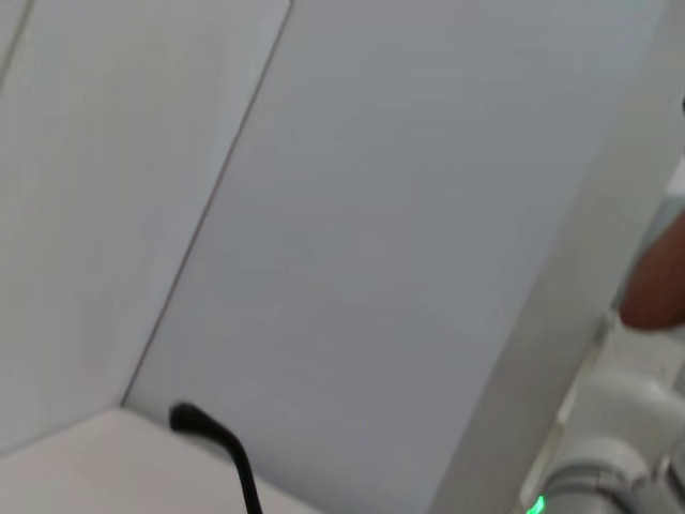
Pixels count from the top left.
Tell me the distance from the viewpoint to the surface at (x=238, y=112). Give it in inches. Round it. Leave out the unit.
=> 28
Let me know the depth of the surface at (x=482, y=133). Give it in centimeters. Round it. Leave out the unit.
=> 70
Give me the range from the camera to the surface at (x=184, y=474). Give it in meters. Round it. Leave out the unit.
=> 0.68
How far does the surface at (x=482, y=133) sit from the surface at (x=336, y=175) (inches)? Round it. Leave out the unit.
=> 6
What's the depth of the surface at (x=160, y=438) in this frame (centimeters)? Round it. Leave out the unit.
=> 74
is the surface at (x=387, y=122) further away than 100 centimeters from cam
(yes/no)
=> no
